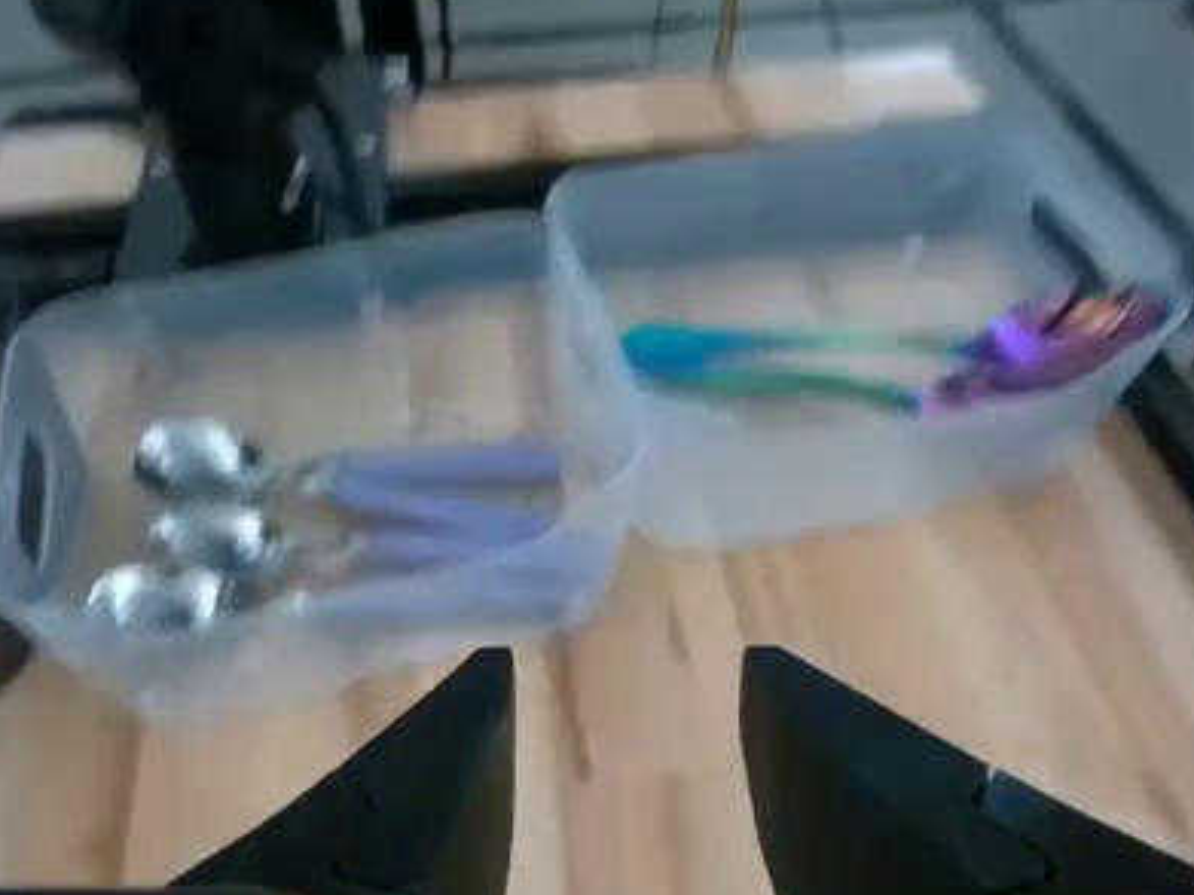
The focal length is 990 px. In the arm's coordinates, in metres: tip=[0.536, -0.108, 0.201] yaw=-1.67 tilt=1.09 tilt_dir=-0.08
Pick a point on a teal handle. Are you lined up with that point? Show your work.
Teal handle: pixel (874, 343)
Spot straight below the gripper: below the picture
Gap right in the picture: about 0.123 m
Gap up in the picture: about 0.286 m
Picture right, in the arm's axes = (cos(yaw), sin(yaw)) = (cos(-1.67), sin(-1.67)) = (-0.099, -0.995)
Picture up, in the arm's axes = (-sin(yaw), cos(yaw)) = (0.995, -0.099)
Move = gap right * picture right + gap up * picture up = 0.123 * (-0.099, -0.995) + 0.286 * (0.995, -0.099) = (0.272, -0.151) m
New position = tip + move = (0.536, -0.108) + (0.272, -0.151) = (0.808, -0.259) m
Length of the move = sqrt(0.272^2 + (-0.151)^2) = 0.311 m
Lined up (within 0.02 m)? 0.311 >= 0.02, so no
